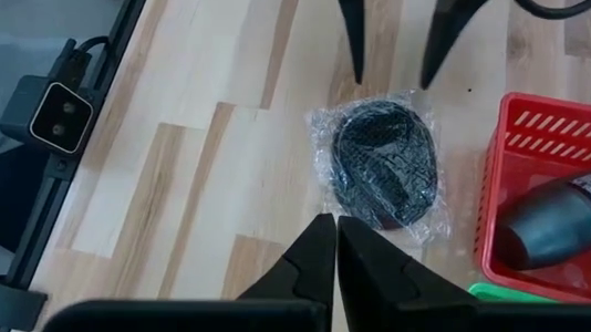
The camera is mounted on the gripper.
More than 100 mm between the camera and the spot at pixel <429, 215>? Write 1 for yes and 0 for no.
1
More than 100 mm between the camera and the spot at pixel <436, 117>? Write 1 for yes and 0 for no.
1
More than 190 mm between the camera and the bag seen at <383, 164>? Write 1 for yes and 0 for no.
1
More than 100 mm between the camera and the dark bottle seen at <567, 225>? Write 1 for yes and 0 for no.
1
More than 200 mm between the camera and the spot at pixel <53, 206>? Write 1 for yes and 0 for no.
1
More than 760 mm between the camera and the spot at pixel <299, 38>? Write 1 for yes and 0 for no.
0
